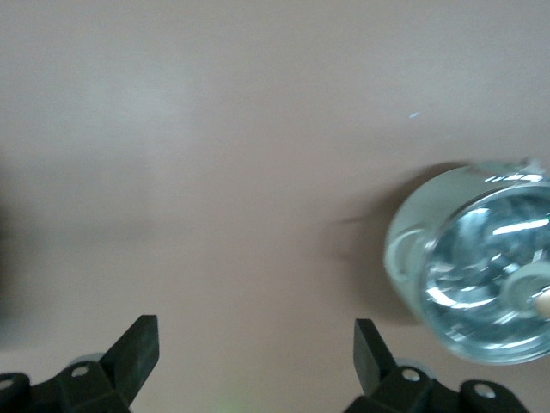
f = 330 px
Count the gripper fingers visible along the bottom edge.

Two gripper fingers

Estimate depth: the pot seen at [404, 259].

About 430 mm

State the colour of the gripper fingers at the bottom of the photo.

The gripper fingers are black.

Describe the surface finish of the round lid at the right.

Shiny and see-through, with bright reflections

